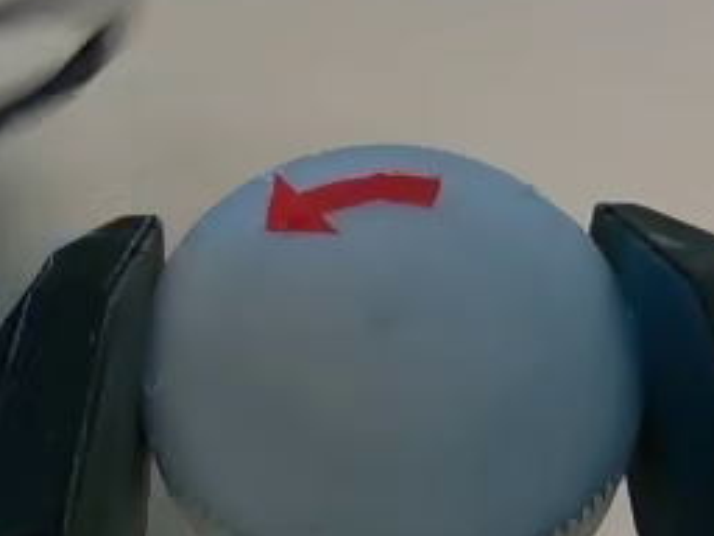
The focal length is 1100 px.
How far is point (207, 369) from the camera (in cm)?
10.6
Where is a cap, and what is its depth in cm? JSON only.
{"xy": [394, 383], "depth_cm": 10.3}
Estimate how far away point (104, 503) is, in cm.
9.1
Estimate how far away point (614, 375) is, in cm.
10.5
